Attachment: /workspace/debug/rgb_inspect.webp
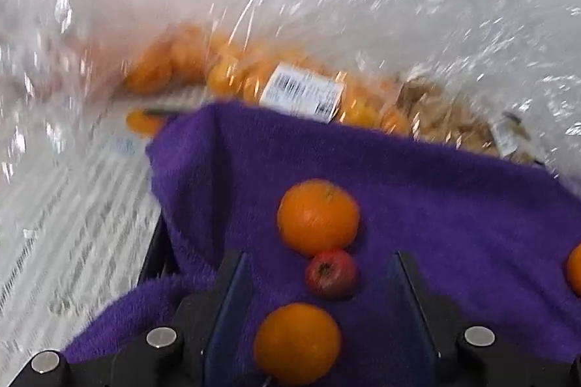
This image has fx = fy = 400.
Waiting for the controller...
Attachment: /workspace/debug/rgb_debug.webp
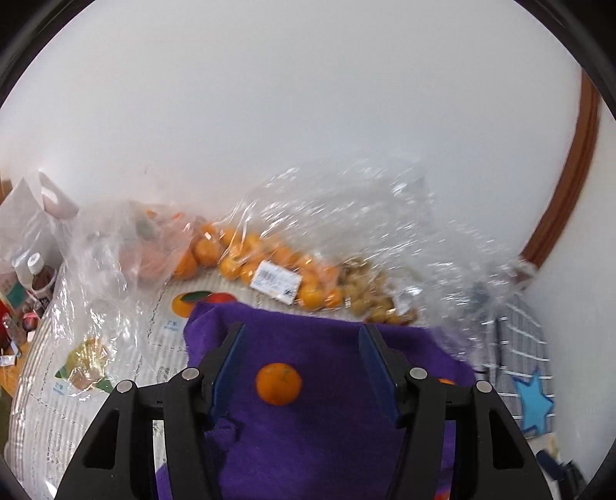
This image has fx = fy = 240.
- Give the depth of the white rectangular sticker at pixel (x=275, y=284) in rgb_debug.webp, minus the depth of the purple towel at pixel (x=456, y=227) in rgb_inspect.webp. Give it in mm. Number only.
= 41
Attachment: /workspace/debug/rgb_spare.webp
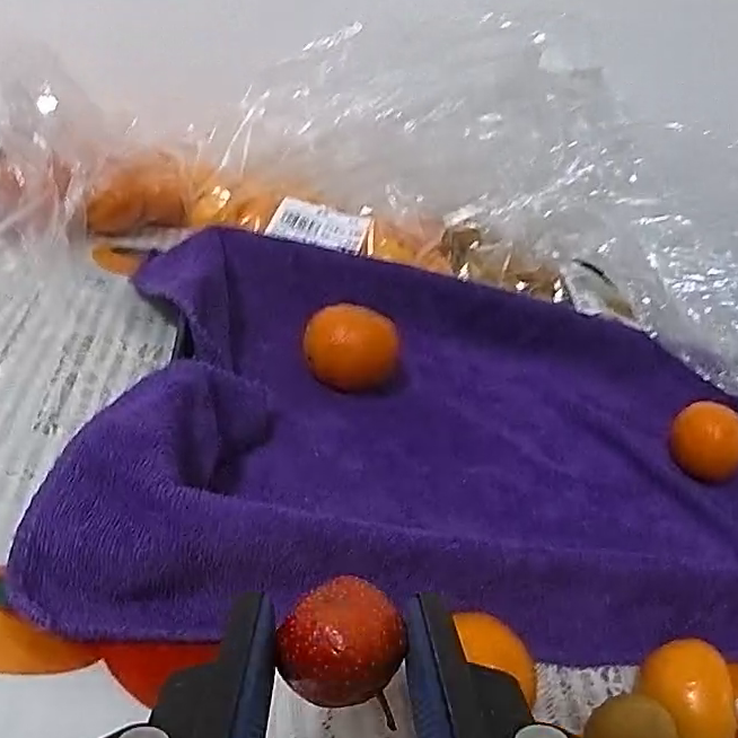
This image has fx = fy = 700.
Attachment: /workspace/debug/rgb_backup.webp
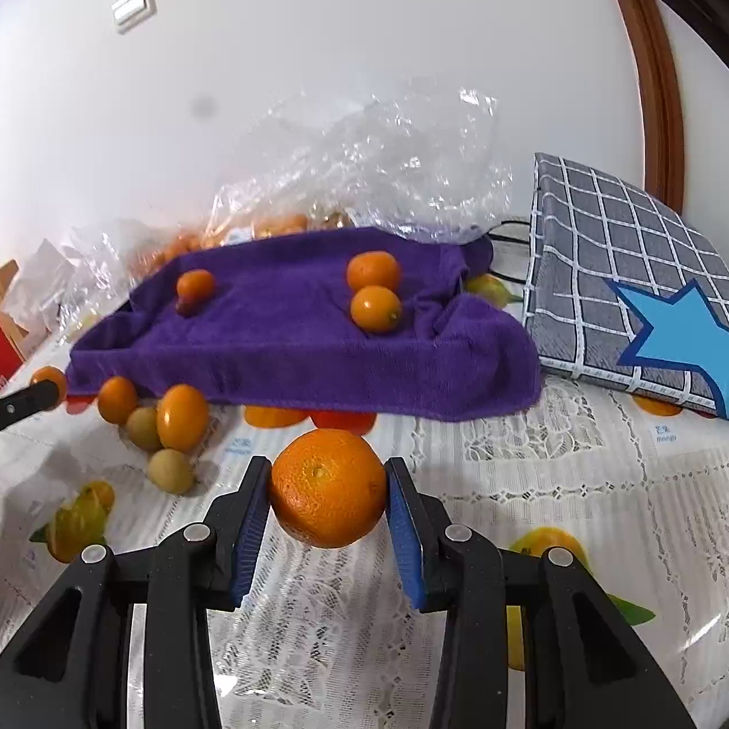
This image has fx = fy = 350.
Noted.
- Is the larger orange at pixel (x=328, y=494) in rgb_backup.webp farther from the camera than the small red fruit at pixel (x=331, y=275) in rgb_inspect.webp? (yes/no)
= No
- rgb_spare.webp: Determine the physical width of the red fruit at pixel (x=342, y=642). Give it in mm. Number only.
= 21
